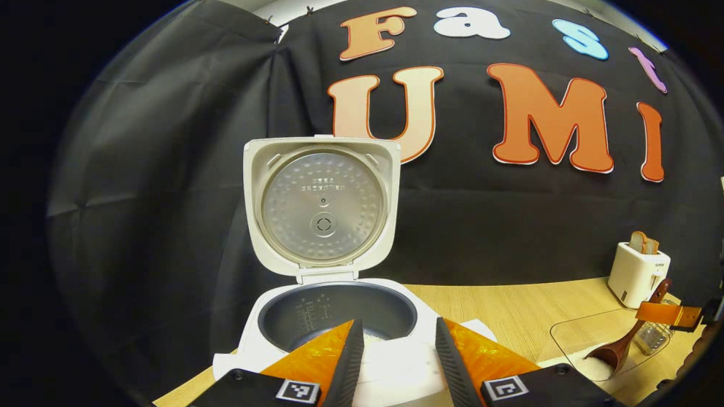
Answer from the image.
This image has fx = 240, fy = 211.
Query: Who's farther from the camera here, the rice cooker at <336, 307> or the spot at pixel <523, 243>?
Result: spot at pixel <523, 243>
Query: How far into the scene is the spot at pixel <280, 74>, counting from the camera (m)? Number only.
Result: 0.773
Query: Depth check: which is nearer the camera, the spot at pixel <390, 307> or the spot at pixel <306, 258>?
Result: spot at pixel <390, 307>
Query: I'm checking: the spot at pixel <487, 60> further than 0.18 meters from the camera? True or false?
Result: true
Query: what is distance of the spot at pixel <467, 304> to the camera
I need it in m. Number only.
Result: 0.508
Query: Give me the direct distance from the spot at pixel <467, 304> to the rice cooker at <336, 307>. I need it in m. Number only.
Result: 0.361
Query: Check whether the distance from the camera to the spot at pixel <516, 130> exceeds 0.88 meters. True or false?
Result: false
